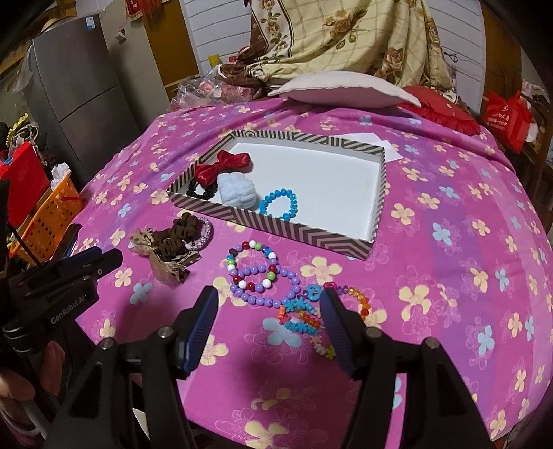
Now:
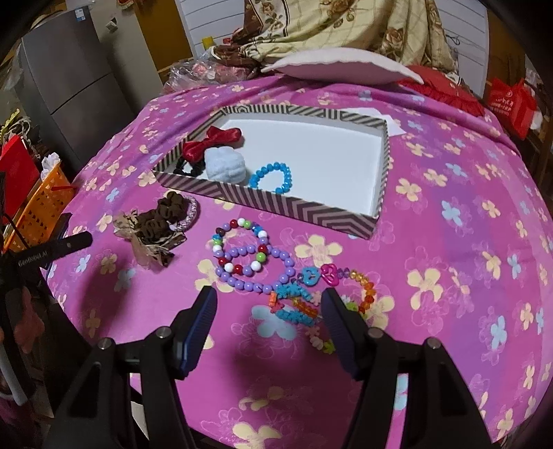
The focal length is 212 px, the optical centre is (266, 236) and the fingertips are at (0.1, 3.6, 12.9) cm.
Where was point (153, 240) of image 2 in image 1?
[170, 257]
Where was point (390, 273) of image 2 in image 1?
[383, 289]
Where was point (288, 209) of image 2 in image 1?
[295, 234]
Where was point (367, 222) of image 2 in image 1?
[364, 246]
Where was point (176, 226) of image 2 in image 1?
[191, 245]
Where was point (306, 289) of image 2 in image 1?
[310, 303]
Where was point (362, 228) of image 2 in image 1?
[360, 251]
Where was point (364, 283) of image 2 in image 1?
[360, 298]
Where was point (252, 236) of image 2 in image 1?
[263, 257]
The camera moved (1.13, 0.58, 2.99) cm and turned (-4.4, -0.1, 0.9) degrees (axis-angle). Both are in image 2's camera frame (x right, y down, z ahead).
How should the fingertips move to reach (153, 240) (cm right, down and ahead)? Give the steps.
In image 1: (170, 257)
Lens distortion: too large to triangulate
Estimated depth ~ 23.5 cm
Right of the camera ~ -14.0 cm
Down from the camera ~ 0.5 cm
Offset = (right, down, depth) - fingertips = (-14.0, 0.5, 23.5) - (0.1, 3.6, 12.9) = (-14.1, -3.1, 10.6) cm
Is that point where the fingertips would close? no
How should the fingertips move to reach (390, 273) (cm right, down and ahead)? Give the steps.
In image 1: (383, 289)
Lens distortion: too large to triangulate
Estimated depth ~ 17.9 cm
Right of the camera ~ 12.0 cm
Down from the camera ~ 3.6 cm
Offset = (right, down, depth) - fingertips = (12.0, 3.6, 17.9) - (0.1, 3.6, 12.9) = (11.9, 0.0, 5.0) cm
Is that point where the fingertips would close? no
